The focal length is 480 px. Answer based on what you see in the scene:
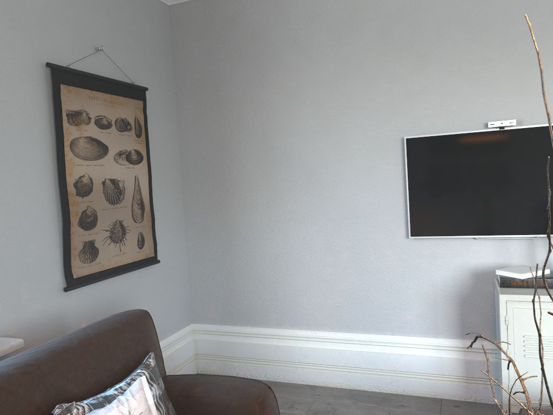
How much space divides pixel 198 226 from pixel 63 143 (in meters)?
1.25

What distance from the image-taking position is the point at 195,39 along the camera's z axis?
335 centimetres

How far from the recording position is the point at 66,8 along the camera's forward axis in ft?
8.27

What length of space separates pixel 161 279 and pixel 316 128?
1426 millimetres

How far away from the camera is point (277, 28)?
10.3ft

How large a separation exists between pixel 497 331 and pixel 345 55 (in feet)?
5.96

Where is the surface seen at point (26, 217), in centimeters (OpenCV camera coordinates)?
(-117, 6, 224)

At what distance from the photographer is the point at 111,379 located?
182 cm

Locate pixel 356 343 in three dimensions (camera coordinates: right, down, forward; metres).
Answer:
(0.51, 0.88, 3.05)

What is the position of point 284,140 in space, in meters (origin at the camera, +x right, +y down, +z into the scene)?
(0.06, -0.42, 3.16)

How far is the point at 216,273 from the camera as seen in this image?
11.2ft

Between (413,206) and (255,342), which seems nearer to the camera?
(413,206)

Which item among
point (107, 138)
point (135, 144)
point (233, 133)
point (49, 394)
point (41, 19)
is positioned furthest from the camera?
point (233, 133)

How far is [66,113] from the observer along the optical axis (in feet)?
7.96

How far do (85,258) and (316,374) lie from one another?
5.40ft

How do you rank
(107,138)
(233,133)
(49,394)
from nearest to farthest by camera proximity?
(49,394) < (107,138) < (233,133)

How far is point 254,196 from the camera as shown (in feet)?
10.7

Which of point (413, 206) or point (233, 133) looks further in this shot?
point (233, 133)

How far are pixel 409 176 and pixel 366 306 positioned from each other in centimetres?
86

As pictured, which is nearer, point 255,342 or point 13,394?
point 13,394

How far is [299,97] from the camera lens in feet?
10.2

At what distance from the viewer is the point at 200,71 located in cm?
336

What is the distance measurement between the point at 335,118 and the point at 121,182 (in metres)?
1.37
